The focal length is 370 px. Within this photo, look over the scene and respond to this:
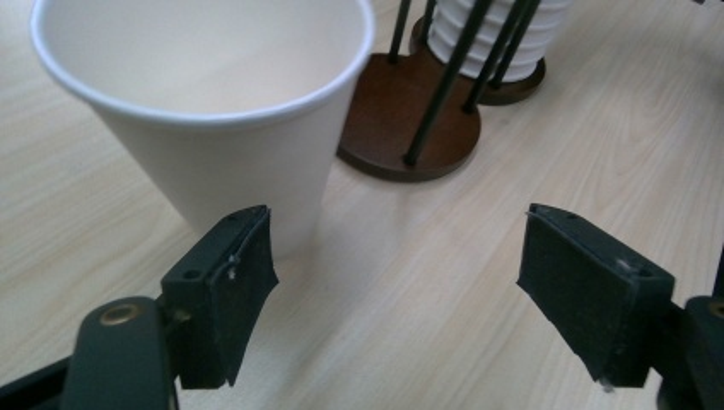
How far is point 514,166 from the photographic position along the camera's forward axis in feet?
0.781

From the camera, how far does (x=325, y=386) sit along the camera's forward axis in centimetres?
15.5

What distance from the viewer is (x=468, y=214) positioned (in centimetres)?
21.3

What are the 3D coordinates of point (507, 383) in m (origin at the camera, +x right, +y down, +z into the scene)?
(0.065, 0.080, 0.166)

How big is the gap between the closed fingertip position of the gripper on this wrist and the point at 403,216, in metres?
0.093

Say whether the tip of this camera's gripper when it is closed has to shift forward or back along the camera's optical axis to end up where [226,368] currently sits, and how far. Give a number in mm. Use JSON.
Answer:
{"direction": "back", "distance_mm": 41}

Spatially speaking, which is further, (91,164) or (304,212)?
(91,164)

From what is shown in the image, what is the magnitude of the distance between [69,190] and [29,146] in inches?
1.53

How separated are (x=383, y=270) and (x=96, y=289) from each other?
0.130 m

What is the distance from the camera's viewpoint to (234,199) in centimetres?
12.7

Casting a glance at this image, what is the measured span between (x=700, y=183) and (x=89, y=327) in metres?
0.344

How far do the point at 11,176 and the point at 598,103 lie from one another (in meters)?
0.382

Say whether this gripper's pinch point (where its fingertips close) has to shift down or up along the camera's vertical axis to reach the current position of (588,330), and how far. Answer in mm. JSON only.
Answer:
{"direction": "down", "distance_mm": 17}

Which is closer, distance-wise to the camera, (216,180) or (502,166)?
(216,180)

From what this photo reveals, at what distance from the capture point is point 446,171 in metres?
0.220

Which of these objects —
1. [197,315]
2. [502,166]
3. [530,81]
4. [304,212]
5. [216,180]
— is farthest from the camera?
[530,81]

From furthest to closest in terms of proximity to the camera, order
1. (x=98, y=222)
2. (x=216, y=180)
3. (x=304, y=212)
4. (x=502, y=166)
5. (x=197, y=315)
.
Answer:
(x=502, y=166) → (x=98, y=222) → (x=304, y=212) → (x=216, y=180) → (x=197, y=315)

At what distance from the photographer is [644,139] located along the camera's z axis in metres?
0.274

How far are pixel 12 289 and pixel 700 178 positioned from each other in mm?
405

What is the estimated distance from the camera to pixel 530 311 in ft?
0.610

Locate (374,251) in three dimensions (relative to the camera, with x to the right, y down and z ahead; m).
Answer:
(0.006, 0.024, 0.191)

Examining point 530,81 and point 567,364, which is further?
point 530,81

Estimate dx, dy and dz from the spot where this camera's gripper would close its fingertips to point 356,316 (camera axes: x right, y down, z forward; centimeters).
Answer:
(-1.3, 4.4, 5.9)

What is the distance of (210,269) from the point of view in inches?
2.71

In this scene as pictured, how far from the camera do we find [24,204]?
0.178 meters

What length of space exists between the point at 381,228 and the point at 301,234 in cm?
4.6

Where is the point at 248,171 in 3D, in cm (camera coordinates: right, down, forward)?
(-3.4, -1.0, 10.9)
